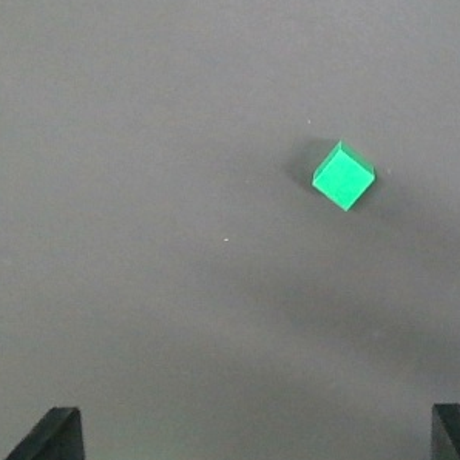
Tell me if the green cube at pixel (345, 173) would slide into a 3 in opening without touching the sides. yep
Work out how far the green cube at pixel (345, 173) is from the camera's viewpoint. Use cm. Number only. 46.7
